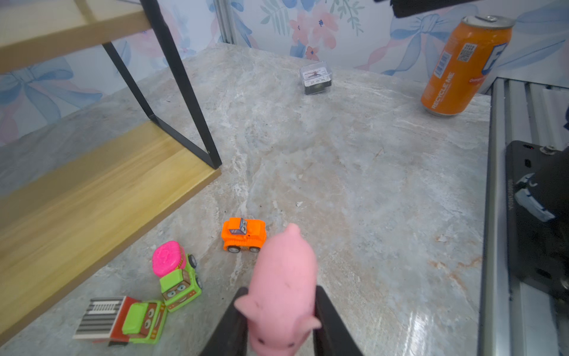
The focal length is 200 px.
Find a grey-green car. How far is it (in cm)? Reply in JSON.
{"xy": [123, 320], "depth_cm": 15.3}
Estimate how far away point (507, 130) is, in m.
0.303
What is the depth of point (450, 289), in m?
0.181
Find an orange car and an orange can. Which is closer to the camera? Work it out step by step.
Orange car: at (244, 234), depth ≈ 19.9 cm
Orange can: at (464, 64), depth ≈ 27.3 cm
Compare the depths: 19.9 < 27.3
Answer: orange car
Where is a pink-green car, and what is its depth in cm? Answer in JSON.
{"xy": [177, 274], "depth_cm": 17.3}
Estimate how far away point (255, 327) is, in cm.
7.5
